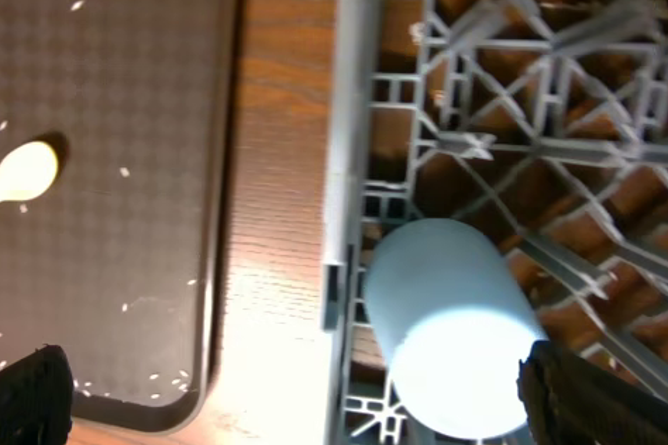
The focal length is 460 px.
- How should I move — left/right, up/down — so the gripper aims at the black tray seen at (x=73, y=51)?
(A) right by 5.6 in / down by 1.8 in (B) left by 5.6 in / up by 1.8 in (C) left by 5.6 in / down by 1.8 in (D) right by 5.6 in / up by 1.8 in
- (B)
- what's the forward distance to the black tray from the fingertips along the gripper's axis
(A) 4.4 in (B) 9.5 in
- (B)
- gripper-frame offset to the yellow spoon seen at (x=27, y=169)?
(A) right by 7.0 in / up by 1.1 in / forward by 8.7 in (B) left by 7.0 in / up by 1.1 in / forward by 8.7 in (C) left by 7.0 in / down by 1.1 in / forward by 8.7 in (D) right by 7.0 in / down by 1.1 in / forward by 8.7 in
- (C)
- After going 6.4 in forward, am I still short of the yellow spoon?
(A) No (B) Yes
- (B)
